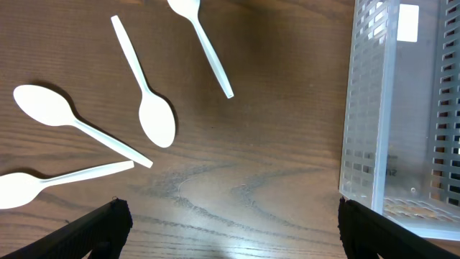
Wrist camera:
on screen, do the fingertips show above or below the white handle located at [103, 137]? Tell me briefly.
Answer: In the photo, the fingertips are below the white handle located at [103, 137].
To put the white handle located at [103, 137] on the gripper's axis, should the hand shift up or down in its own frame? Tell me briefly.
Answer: You'd move down.
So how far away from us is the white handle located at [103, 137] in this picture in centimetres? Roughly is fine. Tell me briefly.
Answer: 27cm.
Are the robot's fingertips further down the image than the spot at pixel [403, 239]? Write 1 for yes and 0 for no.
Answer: 0.
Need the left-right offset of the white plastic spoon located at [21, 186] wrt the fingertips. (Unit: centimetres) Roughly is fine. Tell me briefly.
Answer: Looks like 25cm to the left.
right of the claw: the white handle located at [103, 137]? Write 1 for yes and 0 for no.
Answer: 0
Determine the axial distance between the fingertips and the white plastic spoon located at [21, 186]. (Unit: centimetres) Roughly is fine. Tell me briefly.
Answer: 14cm from the fingertips.
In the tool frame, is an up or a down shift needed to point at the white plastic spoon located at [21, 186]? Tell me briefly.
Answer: It's down in the gripper's frame.
